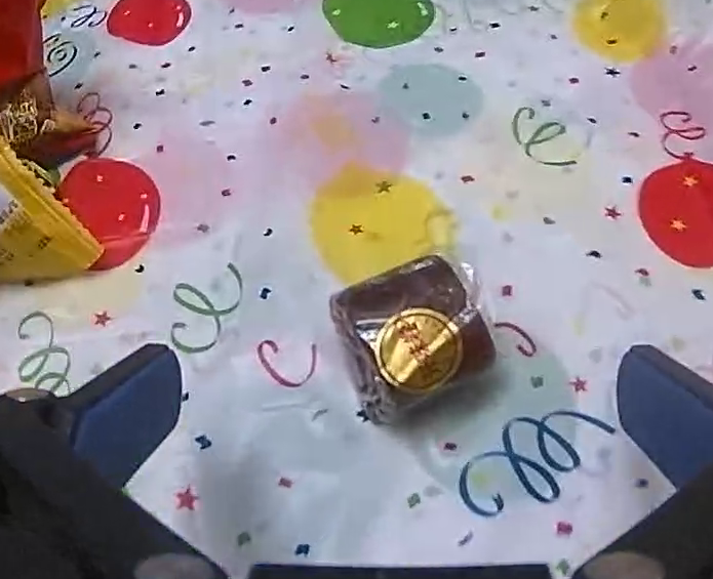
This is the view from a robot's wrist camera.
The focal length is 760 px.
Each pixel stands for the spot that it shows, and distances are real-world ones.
How much distance lies between the spot at column 160, row 489 and the spot at column 611, row 285, point to point? Tell me briefly.
About 13.1 centimetres apart.
the depth at the spot at column 180, row 304? Answer in a sentence.
It's 21.4 centimetres away.
Where along the depth axis is the spot at column 694, row 498, counting from the camera? Tell me briefly.
Roughly 6.9 centimetres from the viewpoint.
Could you work out the distance between the spot at column 230, row 479 and the spot at column 353, row 542? Tell me briefly.
Roughly 3.4 centimetres in a straight line.
I want to know how far the spot at column 66, row 89 is from the camera. Tell me briefly.
Depth: 27.9 centimetres.
Which one is more in the foreground, the spot at column 611, row 285 or the spot at column 353, row 542? Answer in a sentence.
It looks like the spot at column 353, row 542 is nearer.
